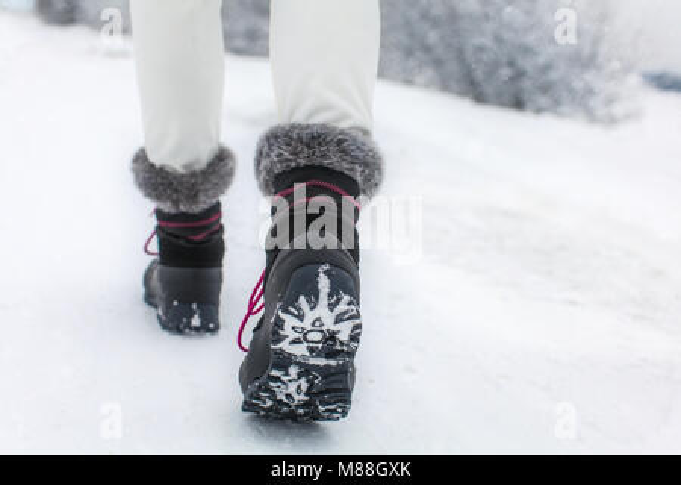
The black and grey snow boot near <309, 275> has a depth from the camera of 104 cm.
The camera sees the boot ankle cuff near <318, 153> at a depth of 115 cm.
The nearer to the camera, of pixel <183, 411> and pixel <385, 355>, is pixel <183, 411>.
